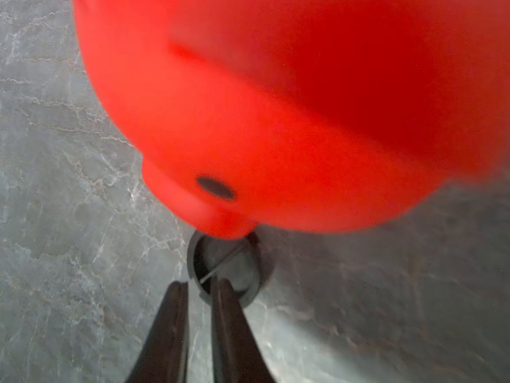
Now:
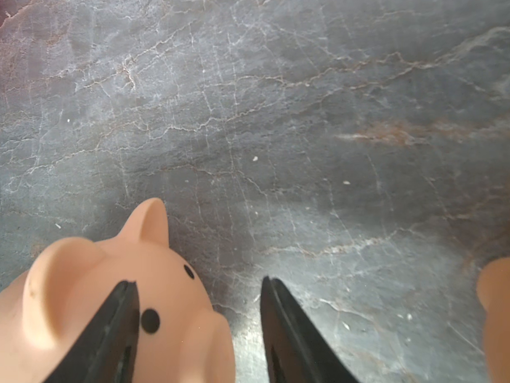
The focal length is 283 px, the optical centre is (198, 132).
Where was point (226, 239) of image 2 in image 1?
out of view
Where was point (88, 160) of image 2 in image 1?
out of view
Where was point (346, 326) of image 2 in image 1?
out of view
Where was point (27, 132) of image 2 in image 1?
out of view
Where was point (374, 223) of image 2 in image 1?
out of view
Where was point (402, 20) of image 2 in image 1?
out of view
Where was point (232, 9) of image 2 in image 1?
out of view
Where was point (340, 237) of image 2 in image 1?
out of view
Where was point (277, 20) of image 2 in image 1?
out of view
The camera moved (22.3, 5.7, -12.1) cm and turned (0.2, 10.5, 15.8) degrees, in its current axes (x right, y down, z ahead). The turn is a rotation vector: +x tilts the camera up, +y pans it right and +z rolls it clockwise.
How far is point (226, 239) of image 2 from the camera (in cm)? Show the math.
Match in image 1: out of view, so can't triangulate
Depth by eye ≈ 16.3 cm
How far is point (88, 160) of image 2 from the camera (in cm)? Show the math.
Match in image 1: out of view, so can't triangulate
Depth by eye ≈ 19.9 cm
